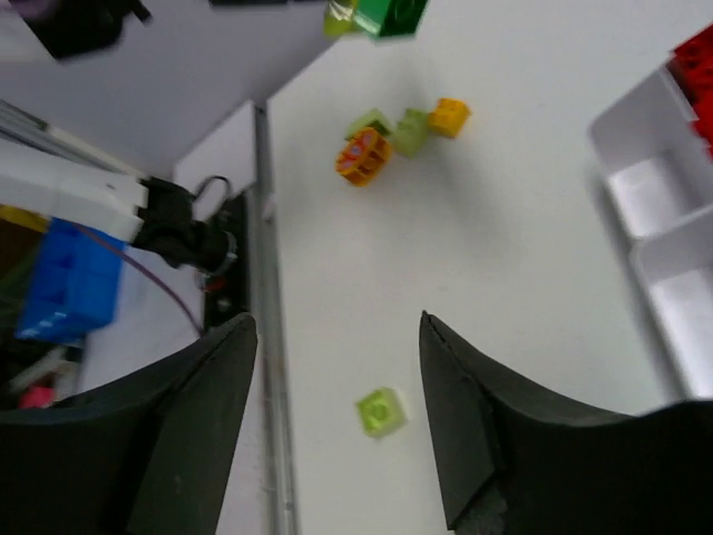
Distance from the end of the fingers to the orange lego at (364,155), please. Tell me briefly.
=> 36.7cm from the fingertips.
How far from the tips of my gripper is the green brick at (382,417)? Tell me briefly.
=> 25.0cm, roughly.
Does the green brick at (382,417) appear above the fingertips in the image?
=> No.
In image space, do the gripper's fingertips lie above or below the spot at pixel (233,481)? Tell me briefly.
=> The gripper's fingertips appear above the spot at pixel (233,481) in the image.
